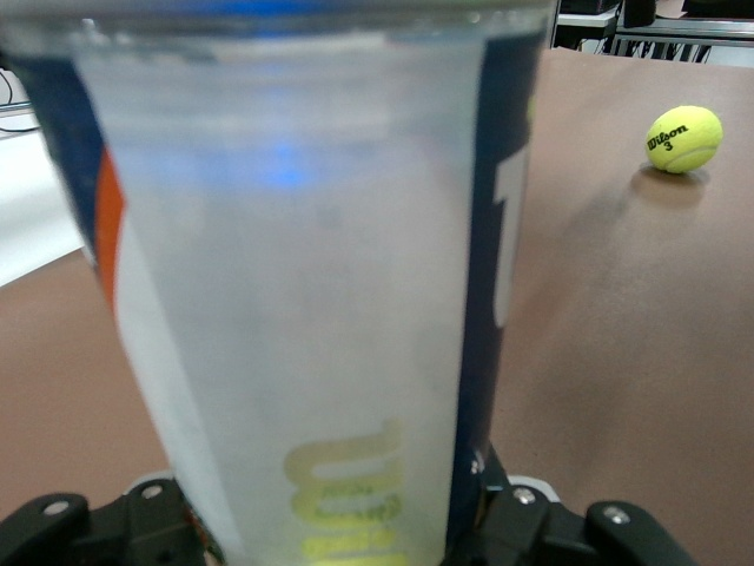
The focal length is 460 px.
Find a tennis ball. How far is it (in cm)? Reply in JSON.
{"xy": [685, 138], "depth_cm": 46.2}
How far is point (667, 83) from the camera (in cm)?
79.5
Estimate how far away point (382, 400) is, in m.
0.077
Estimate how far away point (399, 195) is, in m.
0.062
